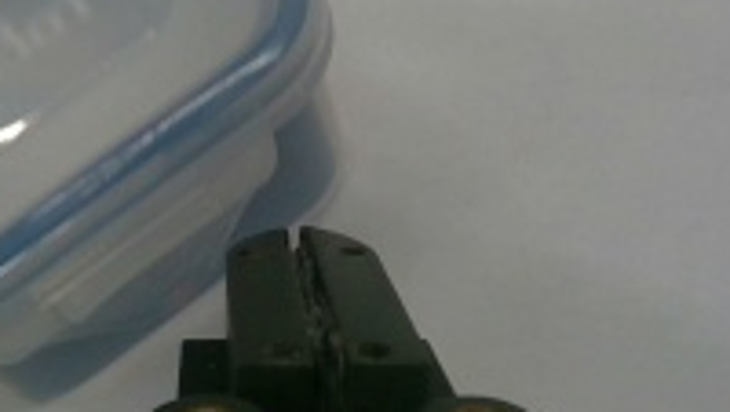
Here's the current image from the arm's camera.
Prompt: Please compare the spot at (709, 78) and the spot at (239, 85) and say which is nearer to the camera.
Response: spot at (239, 85)

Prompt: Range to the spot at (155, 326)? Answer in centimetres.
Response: 15.1

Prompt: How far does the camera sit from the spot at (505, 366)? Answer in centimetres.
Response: 13.8

